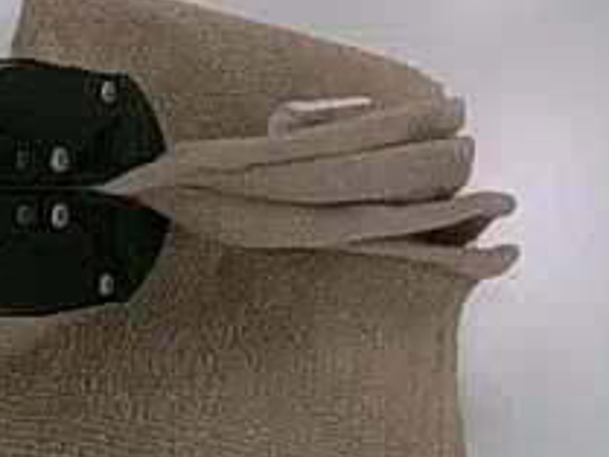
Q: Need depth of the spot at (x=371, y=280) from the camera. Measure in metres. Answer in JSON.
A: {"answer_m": 0.254}
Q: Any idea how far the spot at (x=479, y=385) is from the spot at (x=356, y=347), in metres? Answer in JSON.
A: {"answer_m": 0.062}
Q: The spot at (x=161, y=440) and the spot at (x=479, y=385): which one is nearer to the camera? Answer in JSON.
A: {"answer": "spot at (x=161, y=440)"}
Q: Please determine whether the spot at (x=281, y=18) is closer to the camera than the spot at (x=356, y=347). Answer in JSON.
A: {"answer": false}
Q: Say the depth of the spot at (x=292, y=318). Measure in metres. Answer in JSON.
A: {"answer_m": 0.245}
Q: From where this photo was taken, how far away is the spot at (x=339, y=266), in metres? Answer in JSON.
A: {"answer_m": 0.254}
